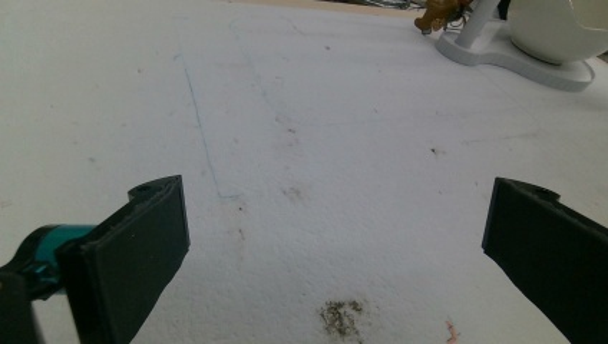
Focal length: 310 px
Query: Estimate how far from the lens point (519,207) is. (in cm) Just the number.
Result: 8.0
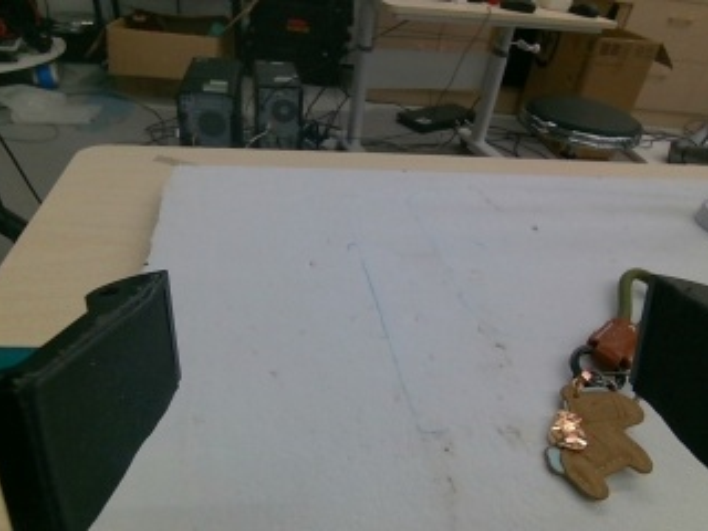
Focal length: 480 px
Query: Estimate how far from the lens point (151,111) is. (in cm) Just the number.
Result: 225.3
